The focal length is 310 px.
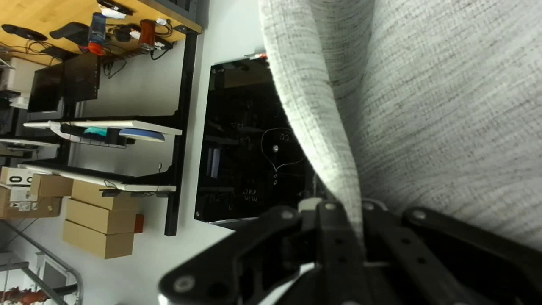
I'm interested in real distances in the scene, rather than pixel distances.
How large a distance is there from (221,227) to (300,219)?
1.575 metres

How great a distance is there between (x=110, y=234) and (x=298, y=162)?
44.21 inches

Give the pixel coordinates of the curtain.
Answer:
[449,106]

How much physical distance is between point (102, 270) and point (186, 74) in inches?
62.47

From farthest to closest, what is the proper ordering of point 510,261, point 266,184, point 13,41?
point 13,41 > point 266,184 > point 510,261

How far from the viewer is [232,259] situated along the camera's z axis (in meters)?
0.095

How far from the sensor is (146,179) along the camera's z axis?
64.28 inches

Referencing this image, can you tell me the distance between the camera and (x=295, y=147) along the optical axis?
1390 mm

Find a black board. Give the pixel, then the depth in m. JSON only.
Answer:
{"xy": [241, 148], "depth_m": 1.599}

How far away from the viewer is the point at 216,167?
1.702 metres

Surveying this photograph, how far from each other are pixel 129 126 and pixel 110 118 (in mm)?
254

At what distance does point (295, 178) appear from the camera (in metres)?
1.377

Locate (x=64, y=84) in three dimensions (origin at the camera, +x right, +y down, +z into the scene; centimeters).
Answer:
(-151.3, -49.8, 226.3)

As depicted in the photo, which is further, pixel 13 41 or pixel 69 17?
pixel 13 41

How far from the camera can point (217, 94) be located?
176.1 cm

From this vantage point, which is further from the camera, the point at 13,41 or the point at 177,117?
the point at 13,41

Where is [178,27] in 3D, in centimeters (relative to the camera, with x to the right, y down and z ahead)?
(-55.0, -73.9, 182.7)

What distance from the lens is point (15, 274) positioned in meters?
2.541

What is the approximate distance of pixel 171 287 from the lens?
0.085 metres
